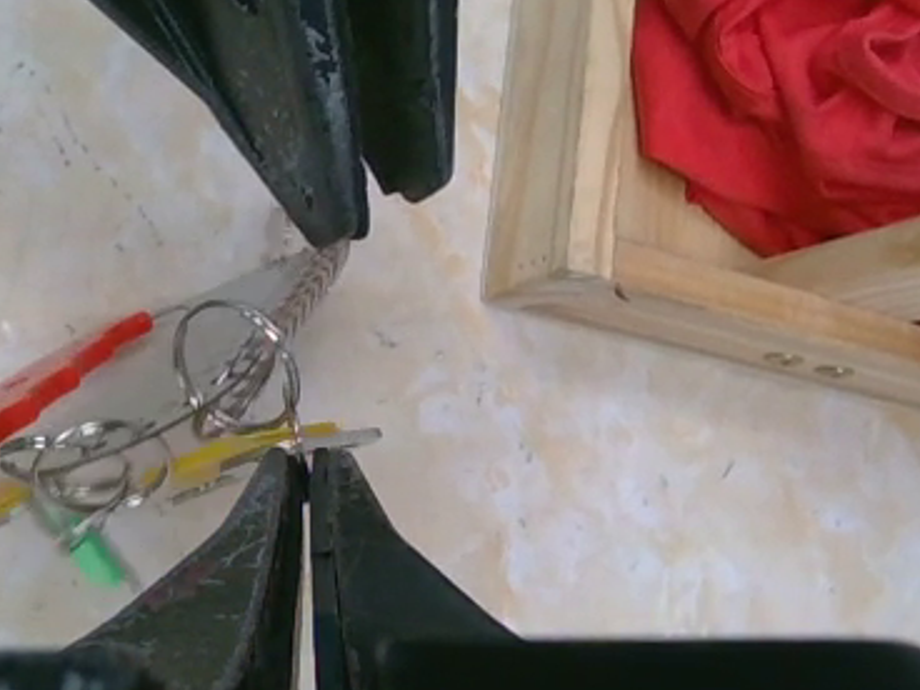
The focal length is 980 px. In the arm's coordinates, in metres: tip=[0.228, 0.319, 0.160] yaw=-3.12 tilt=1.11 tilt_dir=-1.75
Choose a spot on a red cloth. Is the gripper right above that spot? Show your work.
Red cloth: pixel (886, 21)
Spot straight below the gripper: (128, 495)
Error right in the image ≈ 0.224 m
Error up in the image ≈ 0.155 m
Image right, in the arm's axes = (cos(yaw), sin(yaw)) = (cos(-3.12), sin(-3.12)) = (-1.000, -0.022)
Image up, in the arm's axes = (-sin(yaw), cos(yaw)) = (0.022, -1.000)
Move = error right × image right + error up × image up = 0.224 × (-1.000, -0.022) + 0.155 × (0.022, -1.000) = (-0.221, -0.160) m
New position = tip + move = (0.228, 0.319) + (-0.221, -0.160) = (0.007, 0.159) m
Distance to move = √((-0.221)² + (-0.160)²) = 0.273 m
Lined up (within 0.02 m)? 0.273 ≥ 0.02, so no
